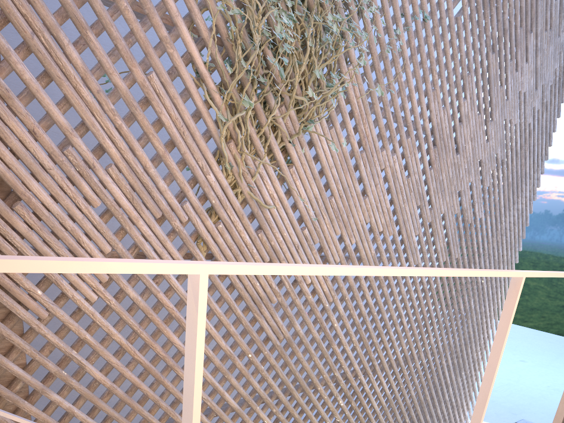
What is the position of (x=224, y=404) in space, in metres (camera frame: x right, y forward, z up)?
(-0.31, 2.46, -0.97)

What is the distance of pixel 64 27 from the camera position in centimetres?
318

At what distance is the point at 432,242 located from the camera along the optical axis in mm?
3724

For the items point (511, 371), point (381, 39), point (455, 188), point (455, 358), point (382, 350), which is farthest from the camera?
point (511, 371)

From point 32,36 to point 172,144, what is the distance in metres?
0.55

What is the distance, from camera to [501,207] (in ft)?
14.4

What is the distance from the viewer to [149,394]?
6.32 ft

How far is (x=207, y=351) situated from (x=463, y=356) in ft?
10.3

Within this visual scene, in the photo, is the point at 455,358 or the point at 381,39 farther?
the point at 455,358

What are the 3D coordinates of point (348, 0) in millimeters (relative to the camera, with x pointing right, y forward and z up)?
(288, 2639, 844)

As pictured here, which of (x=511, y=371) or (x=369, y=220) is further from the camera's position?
(x=511, y=371)

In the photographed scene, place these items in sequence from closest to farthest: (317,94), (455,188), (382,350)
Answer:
(317,94) → (382,350) → (455,188)

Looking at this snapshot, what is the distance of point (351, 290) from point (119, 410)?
156 centimetres

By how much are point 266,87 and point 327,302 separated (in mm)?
1106

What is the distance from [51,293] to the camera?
3090 mm

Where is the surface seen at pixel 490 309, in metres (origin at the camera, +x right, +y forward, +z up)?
(1.99, 4.69, -0.88)

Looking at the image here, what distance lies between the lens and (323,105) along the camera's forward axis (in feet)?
8.43

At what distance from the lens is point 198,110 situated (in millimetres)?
2084

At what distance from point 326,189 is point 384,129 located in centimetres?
47

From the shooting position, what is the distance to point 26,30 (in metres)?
1.62

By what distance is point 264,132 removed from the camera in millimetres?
2334

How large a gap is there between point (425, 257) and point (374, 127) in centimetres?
108

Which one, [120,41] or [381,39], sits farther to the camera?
[381,39]
